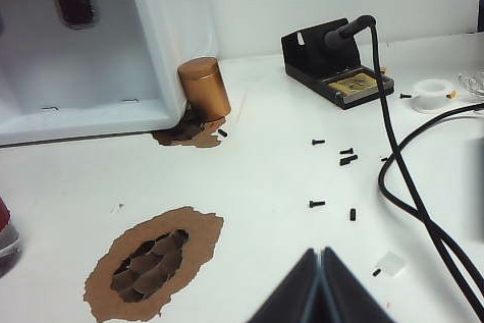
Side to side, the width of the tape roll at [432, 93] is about 1.9 in.
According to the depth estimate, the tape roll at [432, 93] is 21.2 in from the camera.
